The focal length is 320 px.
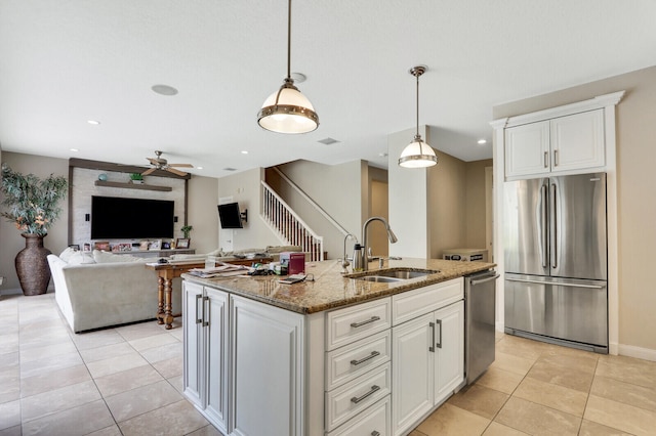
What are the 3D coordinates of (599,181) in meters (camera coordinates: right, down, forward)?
(2.65, -0.36, 3.16)

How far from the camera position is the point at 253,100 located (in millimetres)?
3830

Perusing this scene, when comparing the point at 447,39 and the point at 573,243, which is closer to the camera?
the point at 447,39

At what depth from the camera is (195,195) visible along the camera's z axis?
895cm

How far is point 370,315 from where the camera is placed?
166 centimetres

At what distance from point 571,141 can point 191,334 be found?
3.99 m

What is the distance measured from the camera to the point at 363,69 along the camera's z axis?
3066 mm

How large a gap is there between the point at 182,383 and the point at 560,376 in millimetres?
3070

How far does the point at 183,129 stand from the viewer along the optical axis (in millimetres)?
4922

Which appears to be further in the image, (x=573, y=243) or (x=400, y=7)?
(x=573, y=243)

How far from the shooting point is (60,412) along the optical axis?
218cm

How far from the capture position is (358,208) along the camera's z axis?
719cm

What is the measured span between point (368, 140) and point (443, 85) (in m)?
2.22

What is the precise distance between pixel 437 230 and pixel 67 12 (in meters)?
5.40

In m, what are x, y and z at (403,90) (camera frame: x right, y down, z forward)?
(0.82, -1.39, 3.53)

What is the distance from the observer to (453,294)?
7.73ft

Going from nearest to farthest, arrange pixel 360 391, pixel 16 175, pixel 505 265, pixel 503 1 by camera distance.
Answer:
pixel 360 391, pixel 503 1, pixel 505 265, pixel 16 175

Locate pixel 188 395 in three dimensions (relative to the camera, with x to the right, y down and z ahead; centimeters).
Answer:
(-99, 126, 229)

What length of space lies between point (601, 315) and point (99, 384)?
179 inches

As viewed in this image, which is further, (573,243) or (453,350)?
(573,243)

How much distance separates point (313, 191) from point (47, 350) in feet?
19.6

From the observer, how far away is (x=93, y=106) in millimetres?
3988

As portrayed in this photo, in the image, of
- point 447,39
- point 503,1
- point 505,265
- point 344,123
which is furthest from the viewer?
point 344,123
